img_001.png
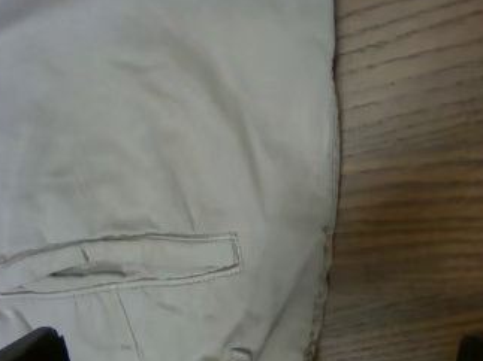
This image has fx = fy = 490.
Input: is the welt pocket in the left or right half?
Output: Left
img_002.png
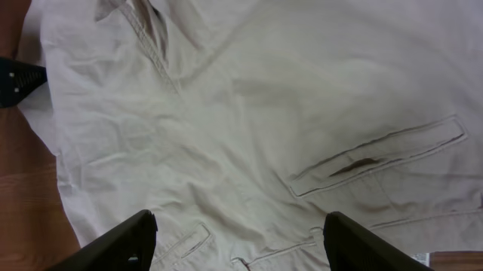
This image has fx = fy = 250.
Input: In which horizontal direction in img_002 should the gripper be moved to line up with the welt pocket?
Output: Right
